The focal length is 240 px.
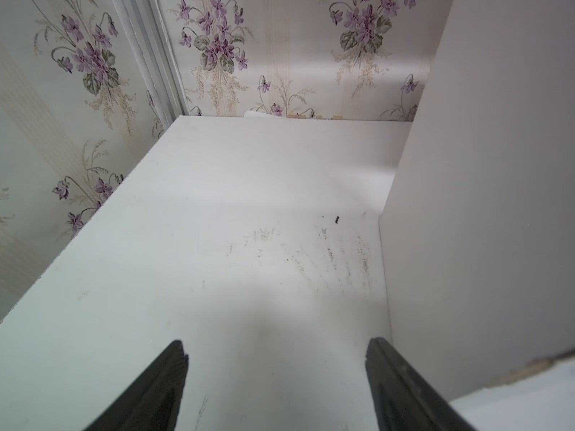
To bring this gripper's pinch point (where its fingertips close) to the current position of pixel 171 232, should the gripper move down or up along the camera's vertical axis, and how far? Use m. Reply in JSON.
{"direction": "up", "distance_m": 0.033}

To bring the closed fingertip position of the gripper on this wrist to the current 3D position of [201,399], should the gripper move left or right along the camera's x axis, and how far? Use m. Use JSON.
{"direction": "left", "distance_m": 0.052}

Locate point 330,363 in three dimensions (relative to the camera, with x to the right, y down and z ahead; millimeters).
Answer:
(29, 94, 167)

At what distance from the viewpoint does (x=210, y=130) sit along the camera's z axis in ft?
1.26

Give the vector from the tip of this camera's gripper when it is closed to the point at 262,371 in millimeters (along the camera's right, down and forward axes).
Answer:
(-13, 49, 69)

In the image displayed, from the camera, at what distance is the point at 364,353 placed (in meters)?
0.17

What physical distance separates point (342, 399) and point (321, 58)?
0.41 meters

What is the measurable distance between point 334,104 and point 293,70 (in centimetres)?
8.6

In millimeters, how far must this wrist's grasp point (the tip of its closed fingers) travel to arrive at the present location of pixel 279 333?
90

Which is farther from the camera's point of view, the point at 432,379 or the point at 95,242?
the point at 95,242

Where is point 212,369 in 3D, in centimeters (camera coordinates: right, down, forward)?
(-5.2, 9.9, 16.6)

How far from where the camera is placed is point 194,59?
402 mm

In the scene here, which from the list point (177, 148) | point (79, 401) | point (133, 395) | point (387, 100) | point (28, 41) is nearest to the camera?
point (133, 395)

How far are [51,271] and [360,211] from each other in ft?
1.01

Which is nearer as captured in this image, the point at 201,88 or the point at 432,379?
the point at 432,379

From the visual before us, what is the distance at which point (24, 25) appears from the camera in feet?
0.75

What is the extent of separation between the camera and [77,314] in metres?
0.19

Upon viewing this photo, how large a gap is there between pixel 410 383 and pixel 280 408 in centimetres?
11.1

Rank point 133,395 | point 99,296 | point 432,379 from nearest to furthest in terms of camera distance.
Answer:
point 133,395 → point 432,379 → point 99,296

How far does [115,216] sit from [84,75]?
0.18 metres

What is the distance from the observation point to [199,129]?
0.39 meters

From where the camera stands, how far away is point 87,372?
0.17 metres

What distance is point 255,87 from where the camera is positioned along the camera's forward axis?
1.368 feet

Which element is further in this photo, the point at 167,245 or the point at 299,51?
the point at 299,51

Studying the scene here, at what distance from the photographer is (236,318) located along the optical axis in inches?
7.41

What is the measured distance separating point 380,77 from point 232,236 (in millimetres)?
332

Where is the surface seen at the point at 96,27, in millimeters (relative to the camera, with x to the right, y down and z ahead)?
(-248, -229, 301)
